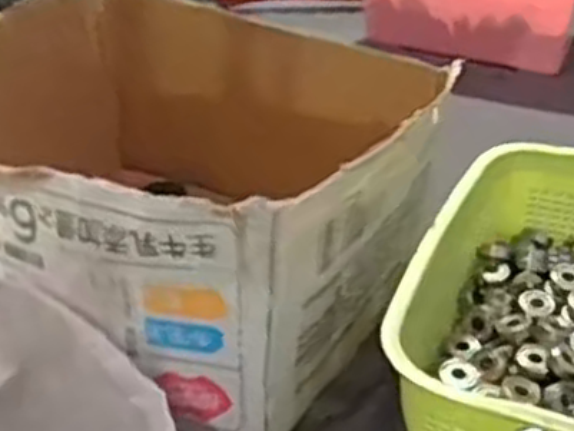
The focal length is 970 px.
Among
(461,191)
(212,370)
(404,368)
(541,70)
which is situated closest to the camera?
(404,368)

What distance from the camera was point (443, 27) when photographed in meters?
1.03

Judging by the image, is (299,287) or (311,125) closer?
(299,287)

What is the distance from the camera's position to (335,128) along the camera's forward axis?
697 mm

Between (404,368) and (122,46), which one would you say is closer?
(404,368)

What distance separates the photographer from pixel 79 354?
19.69 inches

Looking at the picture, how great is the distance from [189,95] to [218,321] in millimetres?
275

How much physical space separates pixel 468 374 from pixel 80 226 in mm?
227

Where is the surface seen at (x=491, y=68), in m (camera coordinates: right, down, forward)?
(0.227, -0.164, 1.052)

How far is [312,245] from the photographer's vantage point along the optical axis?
0.49 metres

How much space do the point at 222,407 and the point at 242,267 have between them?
93 millimetres

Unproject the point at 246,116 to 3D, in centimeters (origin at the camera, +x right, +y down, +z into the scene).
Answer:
(-2.8, -7.3, 71.9)

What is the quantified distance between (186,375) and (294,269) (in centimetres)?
8.4

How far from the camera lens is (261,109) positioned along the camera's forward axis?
0.71m

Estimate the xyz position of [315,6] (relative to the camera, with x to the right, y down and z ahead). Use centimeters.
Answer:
(3.4, -24.4, 112.6)

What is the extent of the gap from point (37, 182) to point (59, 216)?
1.9cm

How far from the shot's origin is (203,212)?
1.493 feet

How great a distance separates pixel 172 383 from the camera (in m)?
0.52

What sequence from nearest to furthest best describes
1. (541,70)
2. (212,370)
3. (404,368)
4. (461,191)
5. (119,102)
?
1. (404,368)
2. (212,370)
3. (461,191)
4. (119,102)
5. (541,70)

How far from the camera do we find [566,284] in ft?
1.96

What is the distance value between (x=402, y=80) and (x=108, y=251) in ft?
0.86

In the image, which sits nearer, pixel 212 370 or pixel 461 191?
pixel 212 370

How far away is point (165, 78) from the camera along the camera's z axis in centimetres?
72.9
